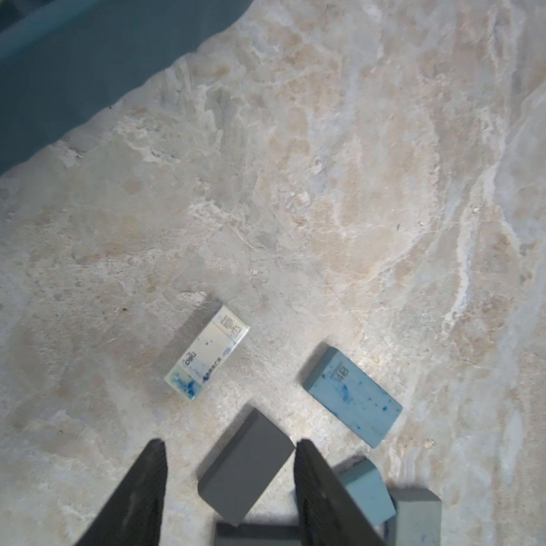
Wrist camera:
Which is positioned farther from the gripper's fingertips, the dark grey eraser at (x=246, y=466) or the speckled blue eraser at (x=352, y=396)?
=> speckled blue eraser
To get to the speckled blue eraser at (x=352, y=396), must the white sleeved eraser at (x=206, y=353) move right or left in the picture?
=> right
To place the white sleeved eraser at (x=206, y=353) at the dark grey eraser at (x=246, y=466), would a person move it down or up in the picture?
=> down
